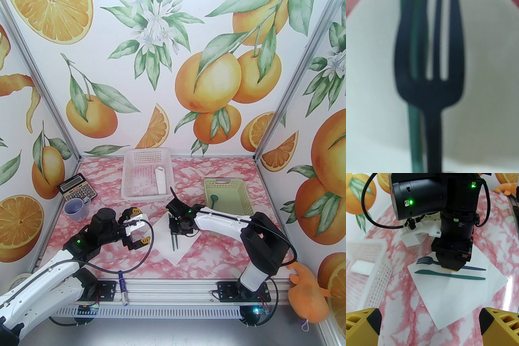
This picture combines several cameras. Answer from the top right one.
Q: Between the dark fork @ [430, 93] and the knife @ [415, 133], what's the distance? Round it. Reply in plain English.
A: About 5 centimeters.
Q: How far back from the lens is the knife @ [415, 133]? Round it. Reply in plain English.
A: Around 11 centimeters.
Q: How far is the spot at [509, 18] from me, looking through this camera? Round it. Reply in plain English.
A: About 8 centimeters.
